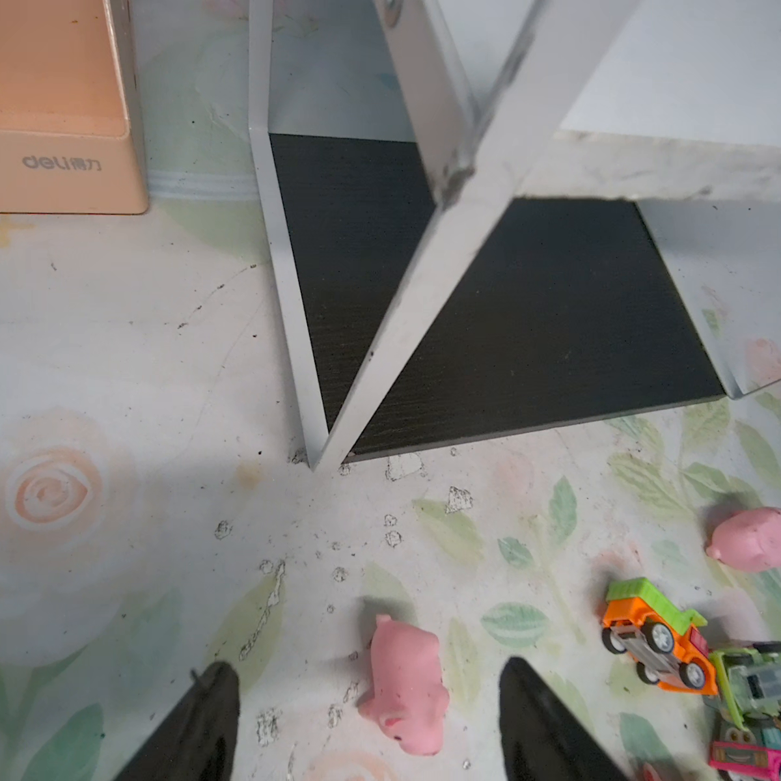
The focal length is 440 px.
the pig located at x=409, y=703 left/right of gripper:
right
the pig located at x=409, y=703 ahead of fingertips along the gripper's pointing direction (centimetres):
4.2
